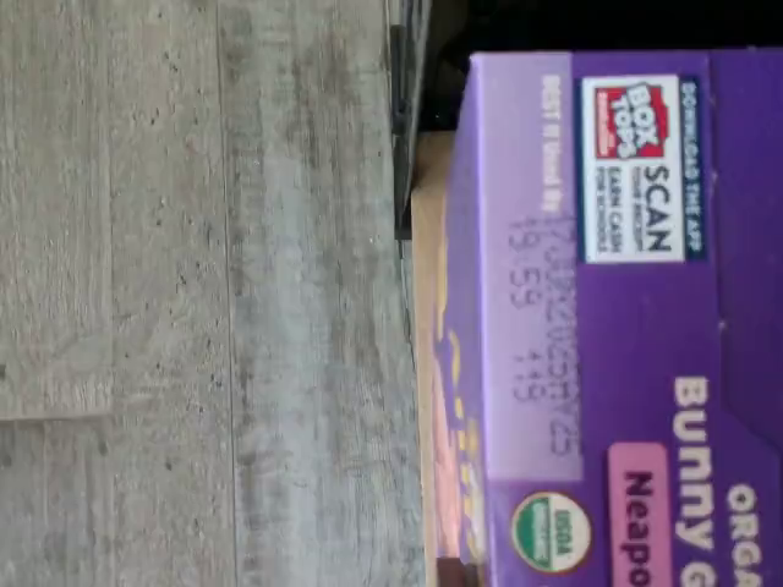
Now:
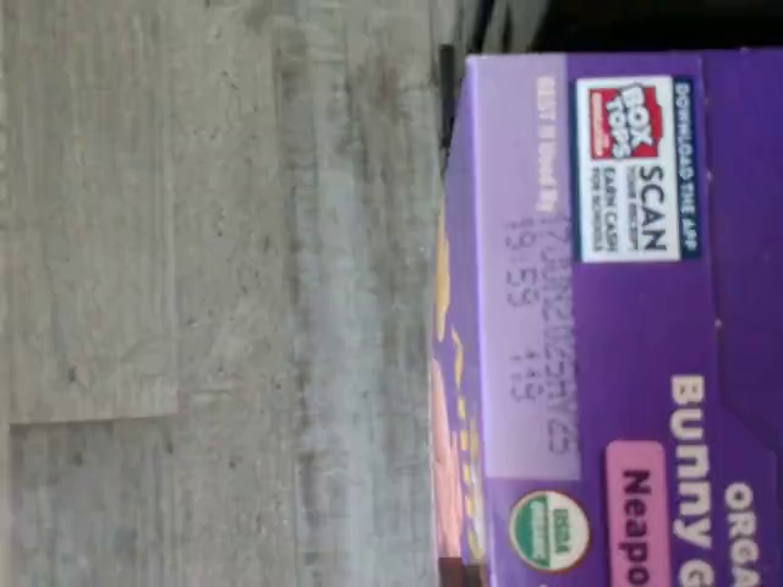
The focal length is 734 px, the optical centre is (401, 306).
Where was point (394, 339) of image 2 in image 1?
[342, 334]
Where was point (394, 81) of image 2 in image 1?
[344, 63]
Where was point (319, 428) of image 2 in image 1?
[262, 427]
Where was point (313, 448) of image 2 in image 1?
[255, 448]
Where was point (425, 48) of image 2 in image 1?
[376, 29]
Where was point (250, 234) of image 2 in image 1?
[190, 223]
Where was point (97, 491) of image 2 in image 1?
[26, 492]
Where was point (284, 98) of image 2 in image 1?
[228, 81]
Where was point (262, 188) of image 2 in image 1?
[204, 175]
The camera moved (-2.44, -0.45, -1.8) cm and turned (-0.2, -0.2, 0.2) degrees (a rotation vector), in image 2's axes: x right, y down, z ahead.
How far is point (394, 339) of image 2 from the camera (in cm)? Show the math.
Match in image 1: (342, 334)
Lens distortion: small
Without the rotation = (342, 334) rotated by (0.2, 0.2, -0.2) degrees = (345, 332)
Parallax in x = 345 - 394 = -49 px
Pixels from centre = 345 - 401 = -56 px
Depth = (focal length · move right - pixels from centre · move ahead) / parallax = (734 · (-2.44) - (-56) · (-1.8)) / (-49) = (-1790.96 - 100.8) / (-49) = -1891.76 / (-49) = 38.6 cm
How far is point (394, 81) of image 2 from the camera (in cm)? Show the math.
Match in image 1: (344, 63)
Lens distortion: small
Without the rotation = (344, 63) rotated by (0.2, 0.2, -0.2) degrees = (346, 60)
Parallax in x = 346 - 394 = -48 px
Pixels from centre = 346 - 401 = -55 px
Depth = (focal length · move right - pixels from centre · move ahead) / parallax = (734 · (-2.44) - (-55) · (-1.8)) / (-48) = (-1790.96 - 99) / (-48) = -1889.96 / (-48) = 39.4 cm
